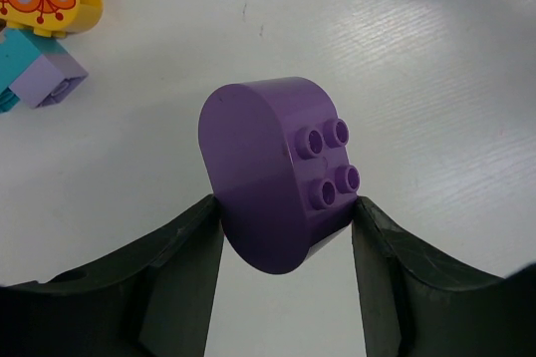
Hey, how wide's the lilac brick at (54,75)?
Answer:
1.7in
How wide does the hand have to open to take the rounded purple brick at (273,136)?
Answer:
1.9in
Between the rounded purple brick at (273,136) and the teal lego at (10,58), what's the distance?
Answer:
8.5in
Which one is deeper in the image, the rounded purple brick at (273,136) or the teal lego at (10,58)?
Answer:
the teal lego
